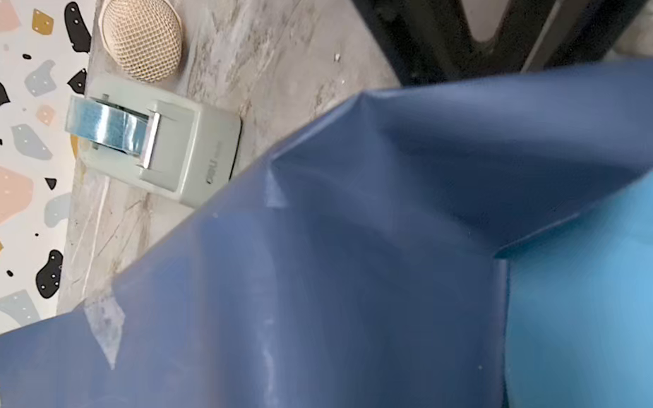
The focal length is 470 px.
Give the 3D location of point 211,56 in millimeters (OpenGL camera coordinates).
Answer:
(-69, 79, -307)

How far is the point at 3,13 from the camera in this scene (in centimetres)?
52.4

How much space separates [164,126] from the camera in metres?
0.244

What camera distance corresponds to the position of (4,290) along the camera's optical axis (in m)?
0.490

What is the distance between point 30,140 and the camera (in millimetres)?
524

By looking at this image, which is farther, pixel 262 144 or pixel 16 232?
pixel 16 232

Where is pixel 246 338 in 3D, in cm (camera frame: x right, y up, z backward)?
(-1.3, -2.1, -7.7)

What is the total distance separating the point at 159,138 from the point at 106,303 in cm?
11.2

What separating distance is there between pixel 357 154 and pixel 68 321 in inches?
5.21

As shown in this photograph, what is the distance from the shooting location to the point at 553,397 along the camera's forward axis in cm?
10.6

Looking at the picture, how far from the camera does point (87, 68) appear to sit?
0.568 meters

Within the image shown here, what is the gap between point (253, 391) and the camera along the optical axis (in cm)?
7.4

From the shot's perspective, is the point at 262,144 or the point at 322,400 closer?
the point at 322,400

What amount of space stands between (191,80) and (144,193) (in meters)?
0.087

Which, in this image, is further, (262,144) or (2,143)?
(2,143)

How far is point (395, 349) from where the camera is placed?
3.52 inches

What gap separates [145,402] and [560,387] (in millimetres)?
105

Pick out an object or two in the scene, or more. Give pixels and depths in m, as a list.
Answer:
- tape strip (105,322): 0.148 m
